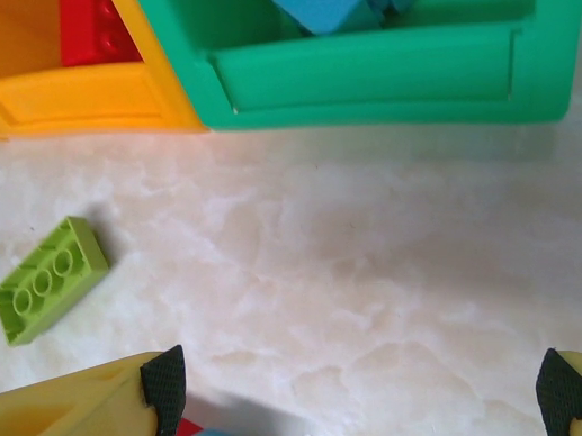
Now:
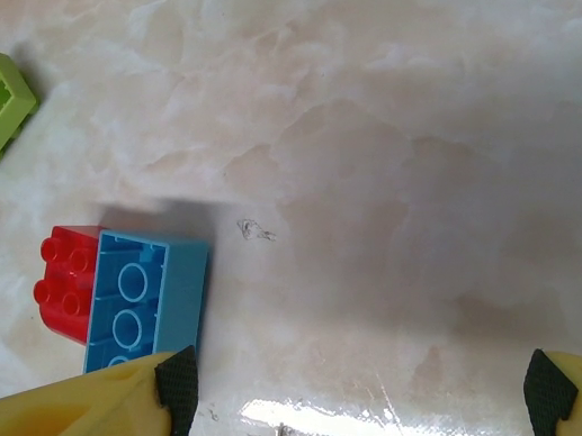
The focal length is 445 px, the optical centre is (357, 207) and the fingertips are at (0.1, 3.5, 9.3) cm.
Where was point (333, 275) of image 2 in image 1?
out of view
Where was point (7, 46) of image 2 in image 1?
[82, 203]
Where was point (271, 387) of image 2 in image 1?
out of view
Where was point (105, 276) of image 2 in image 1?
out of view
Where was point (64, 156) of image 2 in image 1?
[130, 325]
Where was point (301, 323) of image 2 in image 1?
out of view
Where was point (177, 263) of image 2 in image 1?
out of view
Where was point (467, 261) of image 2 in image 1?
out of view
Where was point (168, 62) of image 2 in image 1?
[243, 260]
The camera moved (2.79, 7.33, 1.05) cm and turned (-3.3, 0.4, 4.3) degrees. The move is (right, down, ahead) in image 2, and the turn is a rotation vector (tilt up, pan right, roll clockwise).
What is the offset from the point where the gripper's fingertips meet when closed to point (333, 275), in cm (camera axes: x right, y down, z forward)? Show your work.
Same point in image 1: out of view, so can't triangulate
Depth by eye: about 14.6 cm
Right of the camera = (x - centre x) * depth / focal length = (333 - 357) * 14.6 / 445 = -0.8 cm
Down from the camera = (y - centre y) * depth / focal length = (275 - 207) * 14.6 / 445 = 2.2 cm
Offset = (right, down, depth) - fingertips = (-0.8, 2.2, 14.6) - (0.1, 3.5, 9.3) = (-0.9, -1.3, 5.3) cm
Between the fingers? no
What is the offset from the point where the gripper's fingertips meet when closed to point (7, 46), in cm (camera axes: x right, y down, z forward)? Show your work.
Same point in image 1: (82, 203)
Lens distortion: small
Without the rotation = (82, 203) rotated by (3.3, -0.4, -4.3) degrees = (77, 198)
Shift in y = 198 - 46 = 152 px
Pixels from centre = 198 - 207 = -9 px
Depth = (focal length * move down - pixels from centre * move ahead) / shift = (445 * 7.33 - (-9) * 1.05) / 152 = (3261.85 - (-9.45)) / 152 = 3271.3 / 152 = 21.5 cm
Right of the camera: about -17.2 cm
Down from the camera: about -7.9 cm
Offset = (right, down, depth) - fingertips = (-17.2, -7.9, 21.5) - (0.1, 3.5, 9.3) = (-17.3, -11.4, 12.2) cm
Between the fingers? no
